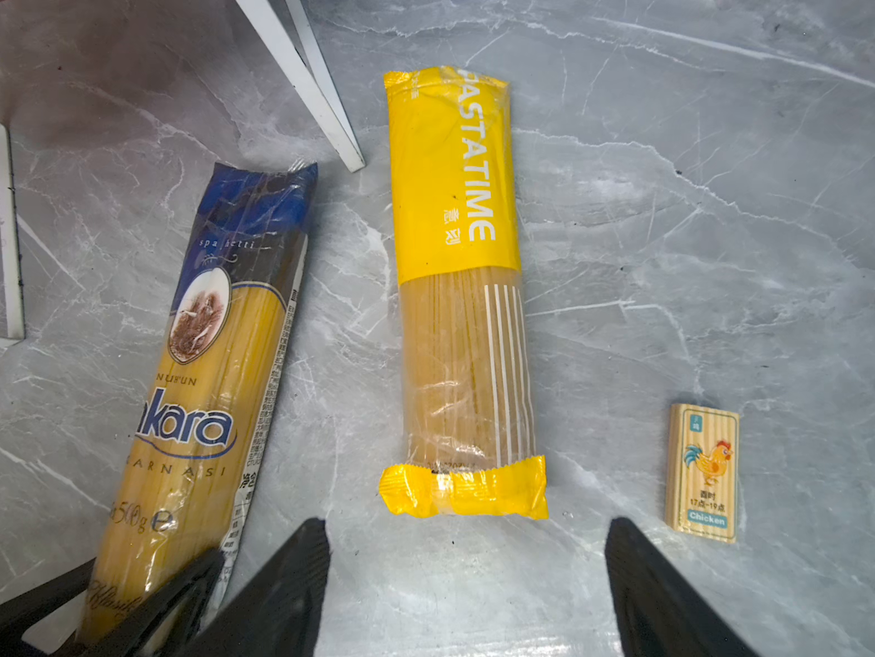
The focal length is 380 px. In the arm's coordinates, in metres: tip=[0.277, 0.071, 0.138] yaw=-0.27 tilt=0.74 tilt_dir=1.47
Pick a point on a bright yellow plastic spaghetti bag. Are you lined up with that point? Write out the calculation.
Bright yellow plastic spaghetti bag: at (459, 232)
Going straight down, the gripper lands at: (497, 485)
Error right in the picture ~ -0.019 m
Error up in the picture ~ 0.130 m
Picture right, in the arm's axes = (cos(yaw), sin(yaw)) = (cos(-0.27), sin(-0.27)) = (0.964, -0.267)
Picture up, in the arm's axes = (-sin(yaw), cos(yaw)) = (0.267, 0.964)
Move = error right * picture right + error up * picture up = -0.019 * (0.964, -0.267) + 0.130 * (0.267, 0.964) = (0.016, 0.130) m
New position = tip + move = (0.277, 0.071) + (0.016, 0.130) = (0.293, 0.201) m
Length of the move = sqrt(0.016**2 + 0.130**2) = 0.131 m
Lined up (within 0.02 m)? 0.131 >= 0.02, so no
